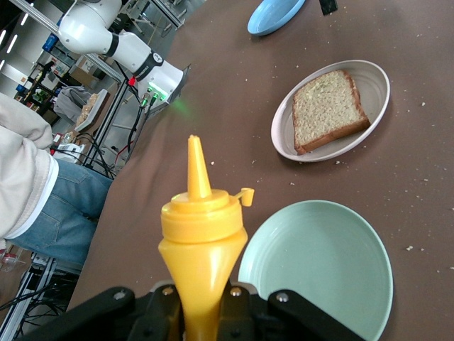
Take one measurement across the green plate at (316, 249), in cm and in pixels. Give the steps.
True span ~ 18.6 cm
Edge pixels: (256, 233), (392, 287)
Apparent span = sqrt((392 - 256)**2 + (287 - 233)**2) = 146 px
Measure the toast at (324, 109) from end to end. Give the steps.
True span ~ 10.9 cm
Edge pixels: (293, 122), (359, 95)
Apparent span = sqrt((359 - 293)**2 + (122 - 95)**2) = 71 px
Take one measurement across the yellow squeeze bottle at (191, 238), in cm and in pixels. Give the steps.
True span ~ 3.4 cm
Edge pixels: (162, 229), (239, 253)
Apparent span = sqrt((239 - 162)**2 + (253 - 229)**2) = 81 px
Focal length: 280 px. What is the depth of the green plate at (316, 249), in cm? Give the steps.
Depth = focal length * true span / apparent span = 280 * 18.6 / 146 = 35.7 cm
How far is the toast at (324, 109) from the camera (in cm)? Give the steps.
Depth = focal length * true span / apparent span = 280 * 10.9 / 71 = 43.0 cm
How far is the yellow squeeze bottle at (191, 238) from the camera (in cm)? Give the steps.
Depth = focal length * true span / apparent span = 280 * 3.4 / 81 = 11.8 cm
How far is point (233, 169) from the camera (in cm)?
56.6
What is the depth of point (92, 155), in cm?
159.2
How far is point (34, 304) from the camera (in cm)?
120.9
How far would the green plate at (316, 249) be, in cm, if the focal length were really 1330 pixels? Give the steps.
Depth = focal length * true span / apparent span = 1330 * 18.6 / 146 = 169.4 cm
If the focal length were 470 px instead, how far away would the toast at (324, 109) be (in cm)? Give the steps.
Depth = focal length * true span / apparent span = 470 * 10.9 / 71 = 72.2 cm
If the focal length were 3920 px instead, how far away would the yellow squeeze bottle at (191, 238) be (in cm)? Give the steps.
Depth = focal length * true span / apparent span = 3920 * 3.4 / 81 = 164.5 cm
